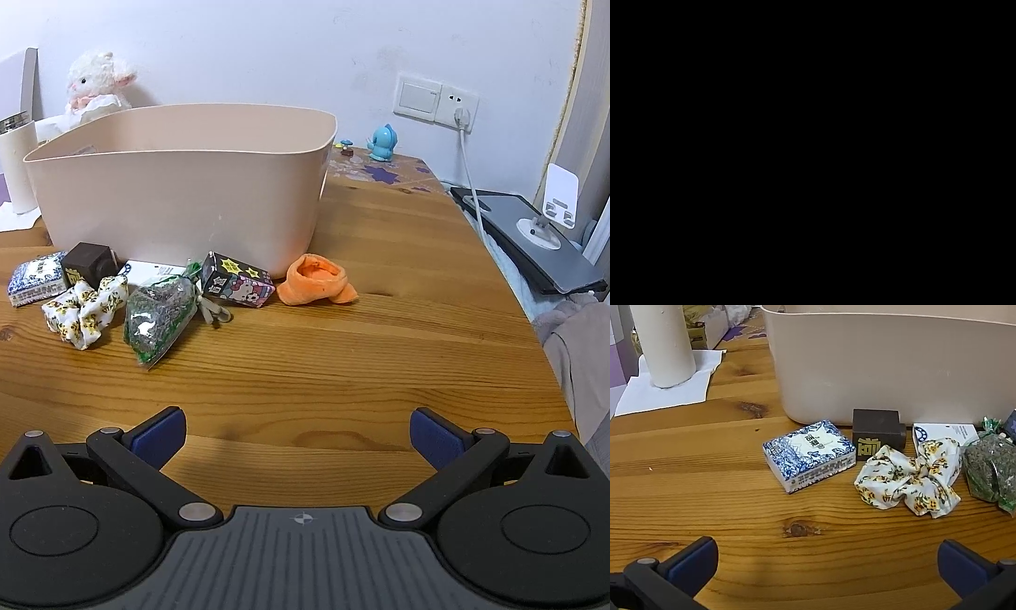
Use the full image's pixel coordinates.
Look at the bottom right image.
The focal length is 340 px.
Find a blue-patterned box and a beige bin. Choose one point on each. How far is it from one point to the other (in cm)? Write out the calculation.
Blue-patterned box: at (809, 455), depth ≈ 26.6 cm
Beige bin: at (914, 365), depth ≈ 26.4 cm
Difference across the image ≈ 11.3 cm
Depth difference = 26.6 − 26.4 = 0.2 cm
Straight-line distance = √(difference across the image² + depth difference²) = √(11.3² + 0.2²) = 11.3 cm
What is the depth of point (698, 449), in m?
0.31
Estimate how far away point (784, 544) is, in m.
0.23
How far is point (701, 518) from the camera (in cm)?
25.1
